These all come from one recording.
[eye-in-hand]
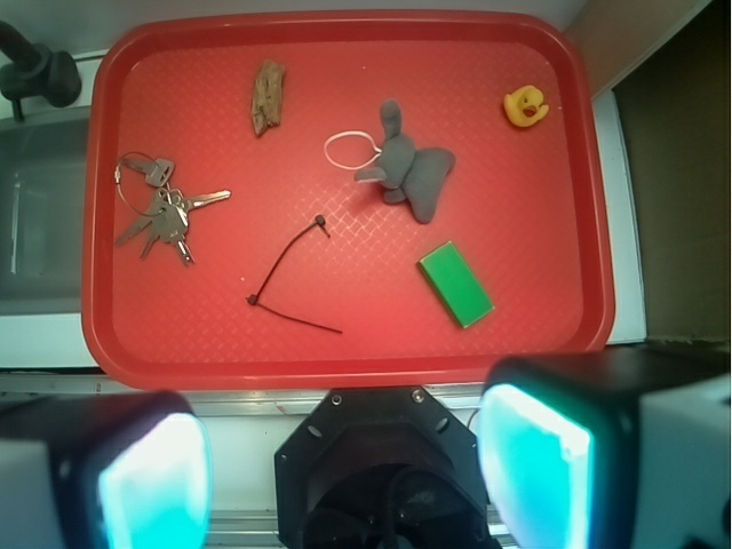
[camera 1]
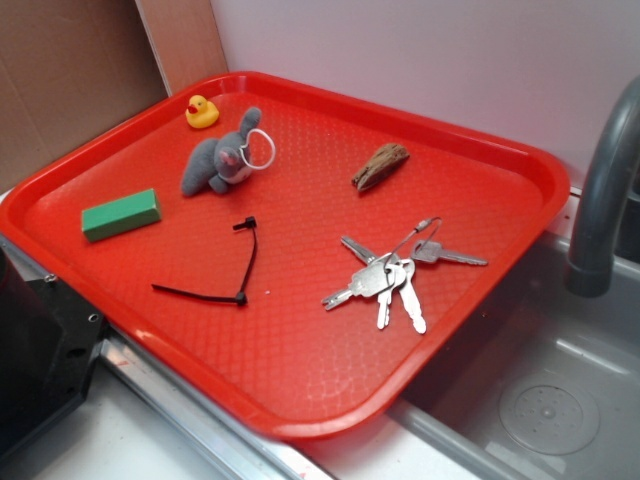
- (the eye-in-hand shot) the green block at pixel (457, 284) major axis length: 63 mm
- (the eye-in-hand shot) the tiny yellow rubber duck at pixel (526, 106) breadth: 33 mm
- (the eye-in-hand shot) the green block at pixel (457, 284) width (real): 32 mm
